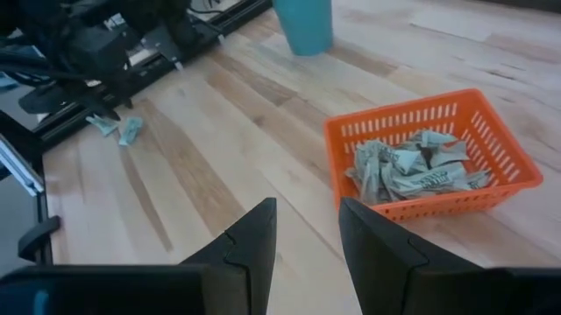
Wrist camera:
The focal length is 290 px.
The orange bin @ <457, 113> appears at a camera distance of 29.4 centimetres.
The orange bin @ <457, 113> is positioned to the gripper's right.
